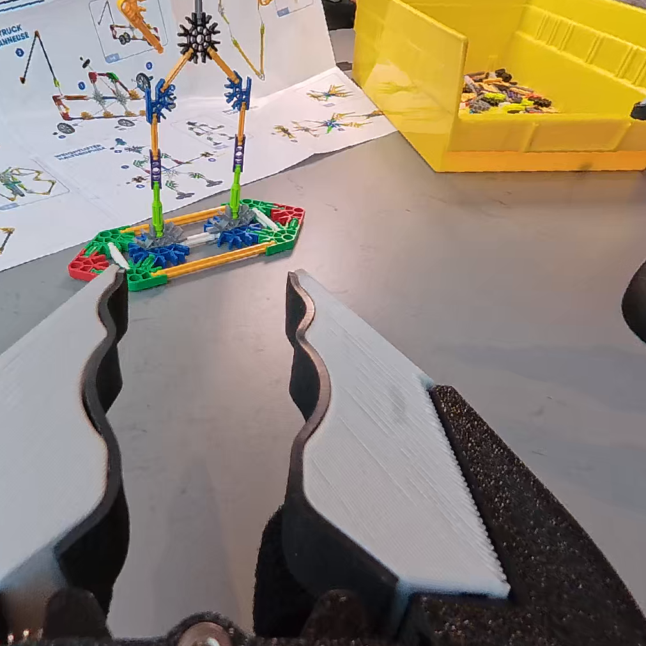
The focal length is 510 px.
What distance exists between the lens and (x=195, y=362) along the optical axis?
25.2 cm

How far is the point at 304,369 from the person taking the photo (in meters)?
0.11

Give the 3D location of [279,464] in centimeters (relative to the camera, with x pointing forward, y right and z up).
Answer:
(21.7, -2.0, -6.0)

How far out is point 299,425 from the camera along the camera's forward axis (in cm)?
23.5

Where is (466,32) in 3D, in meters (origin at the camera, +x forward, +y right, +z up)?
(0.659, 0.158, 0.342)

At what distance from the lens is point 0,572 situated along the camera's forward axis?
56 mm

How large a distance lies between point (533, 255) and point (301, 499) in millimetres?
344

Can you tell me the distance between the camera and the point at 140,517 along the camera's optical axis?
18.6 centimetres

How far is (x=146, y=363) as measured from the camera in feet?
0.81

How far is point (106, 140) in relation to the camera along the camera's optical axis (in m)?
0.44

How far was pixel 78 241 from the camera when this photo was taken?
317mm

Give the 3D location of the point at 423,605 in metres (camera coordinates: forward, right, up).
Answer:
(0.065, 0.011, -0.034)

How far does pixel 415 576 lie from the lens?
0.07 metres

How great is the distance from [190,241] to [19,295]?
0.11m
